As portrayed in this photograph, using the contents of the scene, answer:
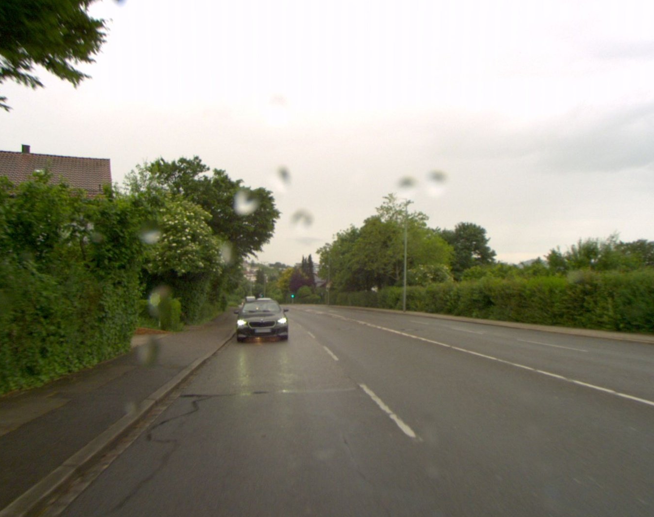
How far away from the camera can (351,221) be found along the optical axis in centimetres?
8049

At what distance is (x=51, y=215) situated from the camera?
9.08 meters

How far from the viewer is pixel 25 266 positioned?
8547 mm

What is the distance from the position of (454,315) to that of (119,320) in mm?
23054

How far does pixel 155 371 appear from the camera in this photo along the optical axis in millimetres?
9081

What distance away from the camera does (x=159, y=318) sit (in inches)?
731

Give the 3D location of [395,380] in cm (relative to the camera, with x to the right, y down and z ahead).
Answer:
(118, 219, 790)

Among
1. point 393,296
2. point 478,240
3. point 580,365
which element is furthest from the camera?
point 478,240

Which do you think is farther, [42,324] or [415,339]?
[415,339]

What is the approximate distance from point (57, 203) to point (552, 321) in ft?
70.2

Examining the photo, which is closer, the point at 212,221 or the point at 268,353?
the point at 268,353

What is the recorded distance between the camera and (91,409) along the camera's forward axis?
19.4 feet

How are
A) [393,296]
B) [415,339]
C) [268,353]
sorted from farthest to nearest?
[393,296] > [415,339] > [268,353]

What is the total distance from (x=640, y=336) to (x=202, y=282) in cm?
1761

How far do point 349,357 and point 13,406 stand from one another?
281 inches

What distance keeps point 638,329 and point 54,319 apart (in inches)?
760

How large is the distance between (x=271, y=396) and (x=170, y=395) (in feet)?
5.61

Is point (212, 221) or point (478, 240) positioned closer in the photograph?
point (212, 221)

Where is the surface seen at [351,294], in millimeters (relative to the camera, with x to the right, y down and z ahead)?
(3288, 5556, 66899)

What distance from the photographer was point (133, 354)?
11780 millimetres

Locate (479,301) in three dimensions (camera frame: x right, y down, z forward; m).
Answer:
(9.68, 2.93, 29.74)

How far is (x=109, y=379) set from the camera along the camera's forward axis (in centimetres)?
816

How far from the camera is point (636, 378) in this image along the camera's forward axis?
791cm
